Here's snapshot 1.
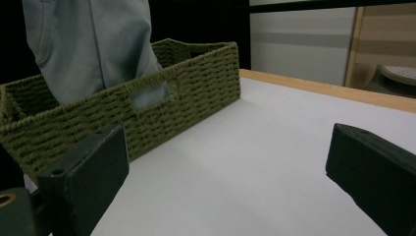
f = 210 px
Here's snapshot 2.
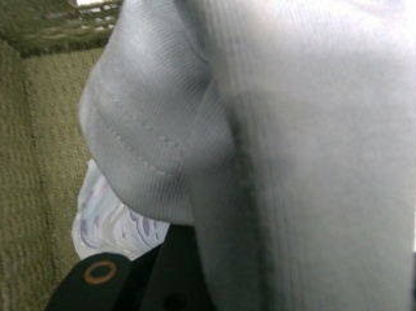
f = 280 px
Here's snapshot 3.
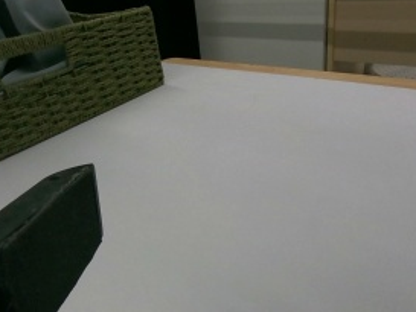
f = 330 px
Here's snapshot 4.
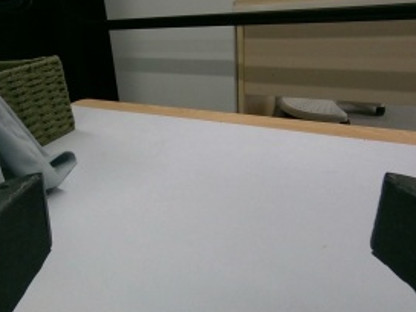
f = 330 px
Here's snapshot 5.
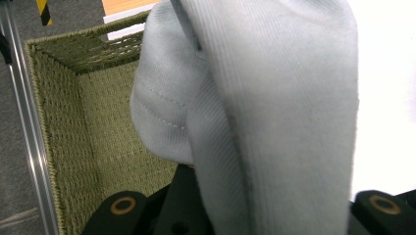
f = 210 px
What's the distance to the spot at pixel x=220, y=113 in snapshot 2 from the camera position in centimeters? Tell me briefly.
I'd estimate 6.4 centimeters.
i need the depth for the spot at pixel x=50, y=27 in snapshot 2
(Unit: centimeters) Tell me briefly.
Its depth is about 30.7 centimeters.
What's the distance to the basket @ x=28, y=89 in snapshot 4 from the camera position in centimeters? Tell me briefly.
Roughly 44.9 centimeters from the viewpoint.
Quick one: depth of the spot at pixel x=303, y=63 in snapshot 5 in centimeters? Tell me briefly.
About 6.2 centimeters.
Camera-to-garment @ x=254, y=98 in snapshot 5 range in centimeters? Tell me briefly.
It's 5.7 centimeters away.
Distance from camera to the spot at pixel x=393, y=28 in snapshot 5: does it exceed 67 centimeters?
no
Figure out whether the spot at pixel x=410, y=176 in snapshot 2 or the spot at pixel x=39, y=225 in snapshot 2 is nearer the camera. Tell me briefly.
That would be the spot at pixel x=410, y=176 in snapshot 2.
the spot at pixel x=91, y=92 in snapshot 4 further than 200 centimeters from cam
no
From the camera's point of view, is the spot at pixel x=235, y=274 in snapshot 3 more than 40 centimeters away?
no
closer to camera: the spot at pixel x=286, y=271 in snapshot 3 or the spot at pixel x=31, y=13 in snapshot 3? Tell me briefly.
The spot at pixel x=286, y=271 in snapshot 3 is nearer.
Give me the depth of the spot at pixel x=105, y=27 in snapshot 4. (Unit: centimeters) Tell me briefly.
Its depth is about 143.0 centimeters.
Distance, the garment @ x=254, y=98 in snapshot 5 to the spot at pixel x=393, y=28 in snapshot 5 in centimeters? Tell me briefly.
My estimate is 53.8 centimeters.
